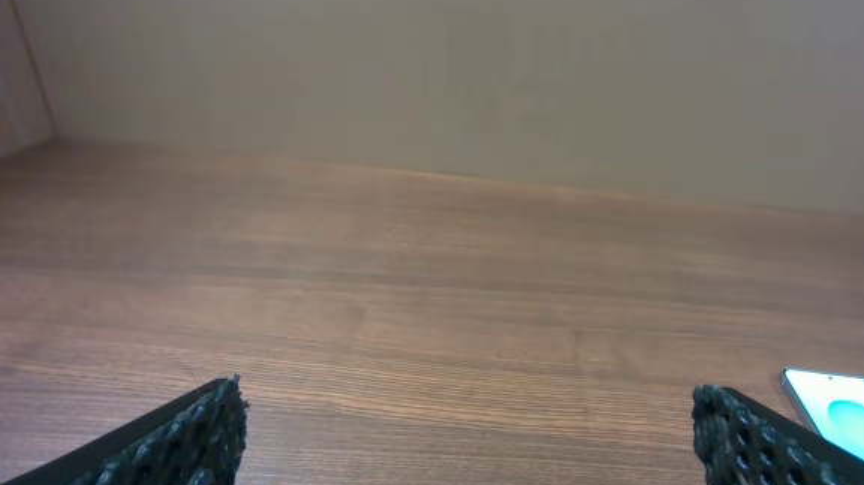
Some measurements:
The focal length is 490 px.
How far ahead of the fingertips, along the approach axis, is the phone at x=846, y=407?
The phone at x=846, y=407: 0.175 metres.
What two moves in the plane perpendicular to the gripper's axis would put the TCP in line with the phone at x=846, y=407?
The gripper should go 0.253 metres right and 0.179 metres down.
